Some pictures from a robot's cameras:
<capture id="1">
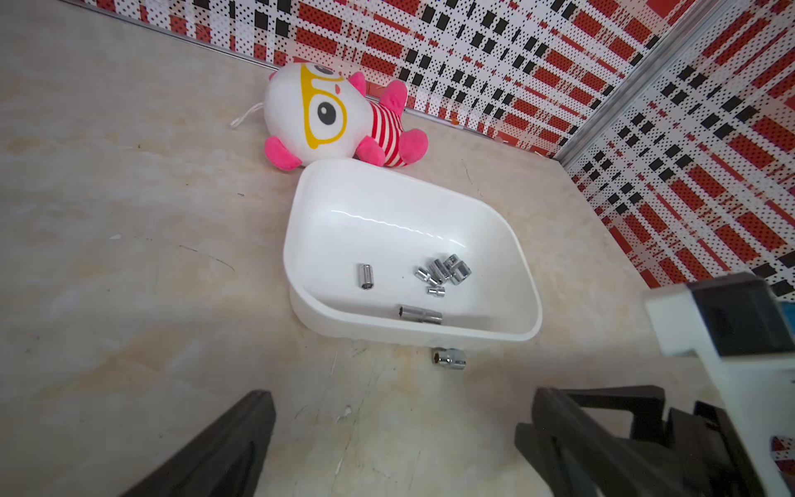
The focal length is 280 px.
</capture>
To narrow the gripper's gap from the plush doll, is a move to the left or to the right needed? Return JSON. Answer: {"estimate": "left"}
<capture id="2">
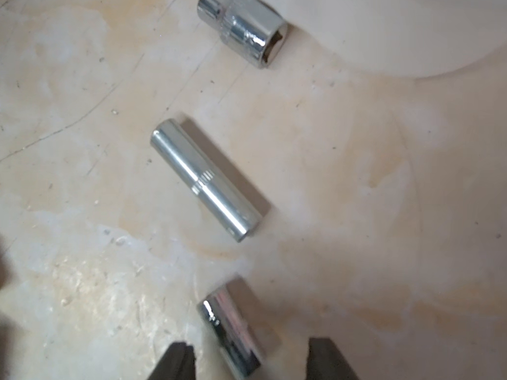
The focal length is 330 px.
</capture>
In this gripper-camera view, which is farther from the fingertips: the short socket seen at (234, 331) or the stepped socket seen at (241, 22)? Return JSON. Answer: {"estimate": "stepped socket"}
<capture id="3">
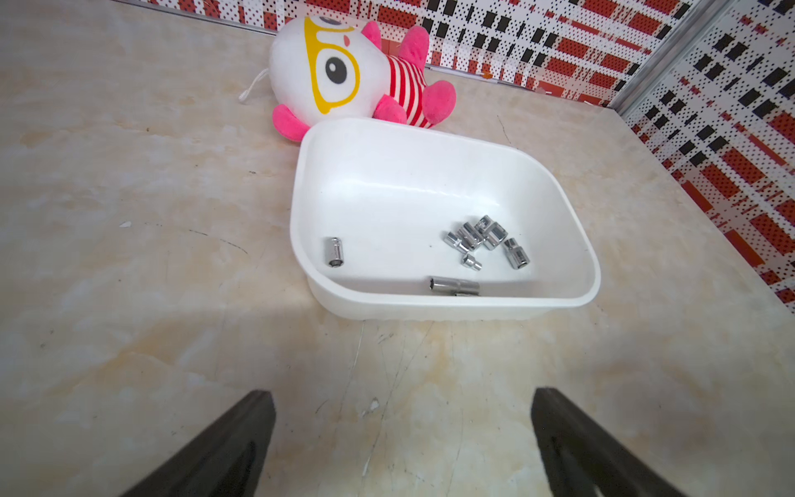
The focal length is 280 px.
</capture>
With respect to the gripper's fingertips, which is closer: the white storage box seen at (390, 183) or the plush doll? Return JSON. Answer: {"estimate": "white storage box"}
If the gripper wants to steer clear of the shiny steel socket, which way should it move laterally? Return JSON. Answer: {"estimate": "left"}
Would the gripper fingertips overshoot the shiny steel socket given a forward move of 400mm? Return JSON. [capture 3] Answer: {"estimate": true}
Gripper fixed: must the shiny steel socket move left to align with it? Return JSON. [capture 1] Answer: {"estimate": true}
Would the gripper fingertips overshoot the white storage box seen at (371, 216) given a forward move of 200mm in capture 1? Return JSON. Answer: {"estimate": false}
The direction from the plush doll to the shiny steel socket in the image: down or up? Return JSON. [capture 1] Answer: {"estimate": "down"}
